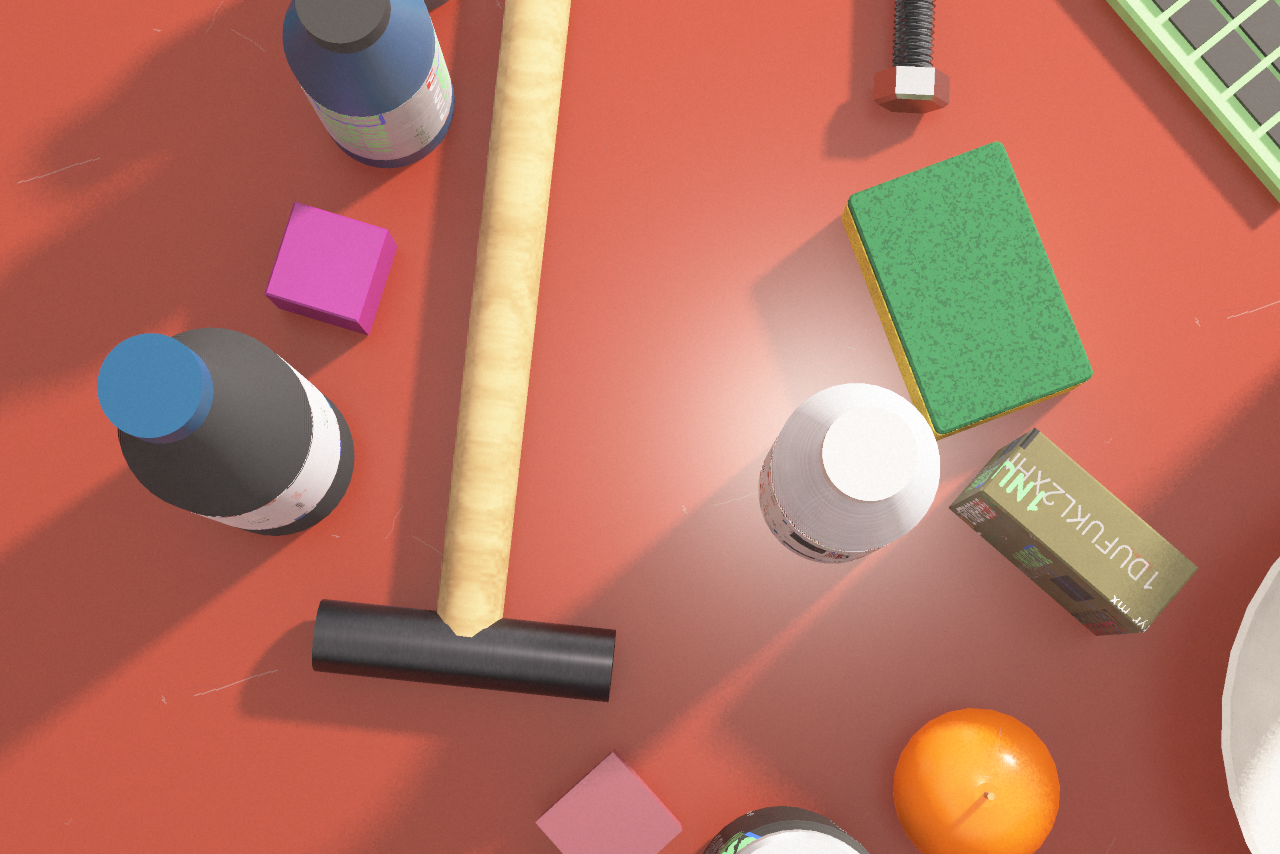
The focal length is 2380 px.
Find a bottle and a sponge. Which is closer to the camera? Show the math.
Bottle: at (227, 429), depth ≈ 72.2 cm
Sponge: at (965, 291), depth ≈ 87.5 cm
Depths: 72.2 < 87.5
Closer: bottle
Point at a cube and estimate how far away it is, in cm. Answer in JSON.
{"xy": [609, 814], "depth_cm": 85.4}
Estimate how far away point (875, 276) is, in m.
0.880
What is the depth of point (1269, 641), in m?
0.868
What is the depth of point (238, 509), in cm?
77.1
